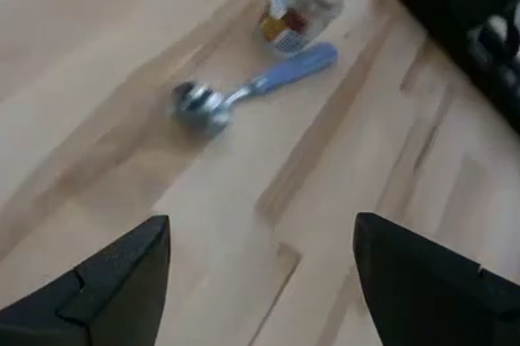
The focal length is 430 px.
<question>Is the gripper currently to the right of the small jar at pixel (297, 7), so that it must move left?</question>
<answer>No.</answer>
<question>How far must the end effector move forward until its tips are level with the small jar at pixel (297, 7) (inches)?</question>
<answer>7.4</answer>
